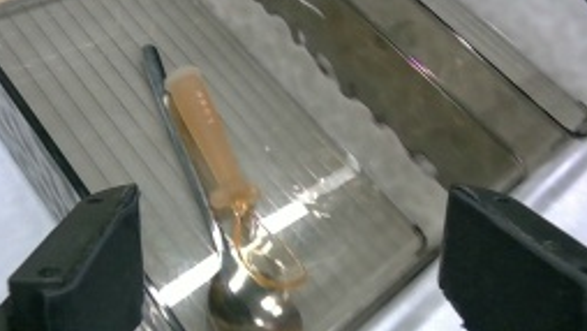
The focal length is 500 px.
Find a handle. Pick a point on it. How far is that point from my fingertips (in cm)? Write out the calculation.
Where the fingertips would meet: at (299, 212), depth ≈ 11.2 cm
Handle: at (232, 193), depth ≈ 24.1 cm
Ahead = object depth - fingertip depth = 24.1 - 11.2 = 12.9 cm
Right of the fingertips ≈ -2.0 cm
Down from the fingertips ≈ -0.1 cm
Straight-line distance = √(ahead² + right² + down²) = √(12.9² + (-2.0)² + (-0.1)²) = 13.1 cm
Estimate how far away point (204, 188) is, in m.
0.25
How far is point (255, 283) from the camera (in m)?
0.22
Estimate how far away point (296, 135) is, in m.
0.28
